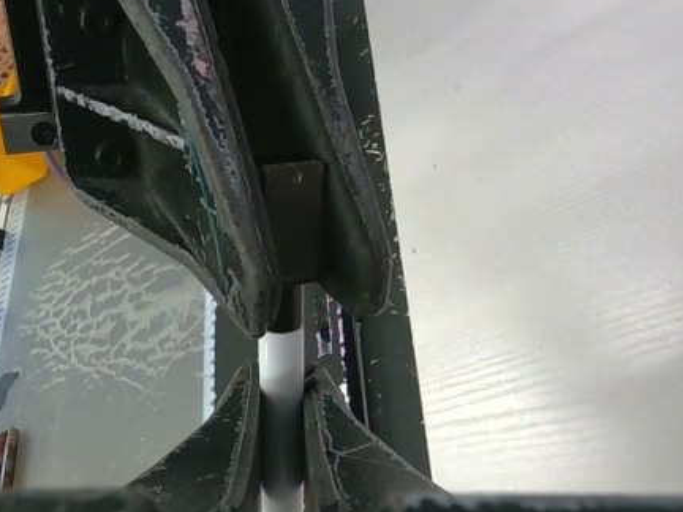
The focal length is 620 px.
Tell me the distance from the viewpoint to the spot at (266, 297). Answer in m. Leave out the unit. 0.095
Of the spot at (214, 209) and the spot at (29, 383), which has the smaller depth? spot at (214, 209)
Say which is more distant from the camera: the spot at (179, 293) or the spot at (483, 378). spot at (179, 293)
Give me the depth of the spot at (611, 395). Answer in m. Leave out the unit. 0.297
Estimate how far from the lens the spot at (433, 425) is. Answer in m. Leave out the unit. 0.341
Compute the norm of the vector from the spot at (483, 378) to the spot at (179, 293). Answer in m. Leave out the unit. 0.278
